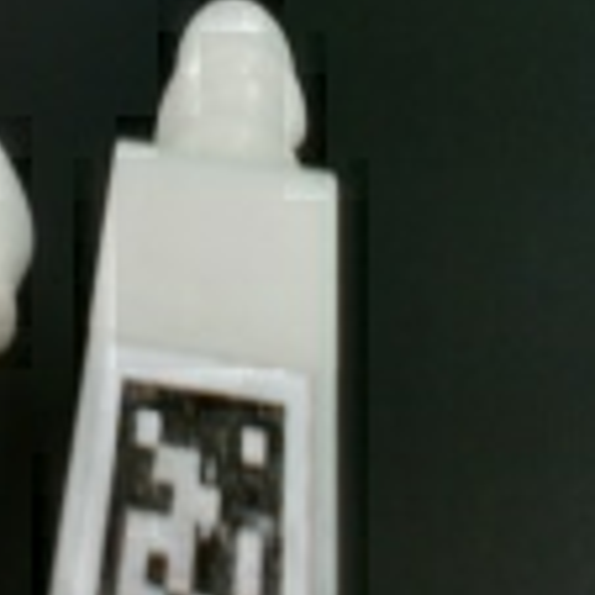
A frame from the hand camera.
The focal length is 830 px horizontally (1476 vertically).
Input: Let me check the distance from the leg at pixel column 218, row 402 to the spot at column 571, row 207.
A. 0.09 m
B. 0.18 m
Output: A
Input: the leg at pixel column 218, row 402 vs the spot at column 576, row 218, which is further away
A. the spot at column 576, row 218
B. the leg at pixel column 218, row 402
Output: A
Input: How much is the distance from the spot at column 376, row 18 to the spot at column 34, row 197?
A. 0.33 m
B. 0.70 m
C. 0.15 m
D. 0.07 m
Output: D
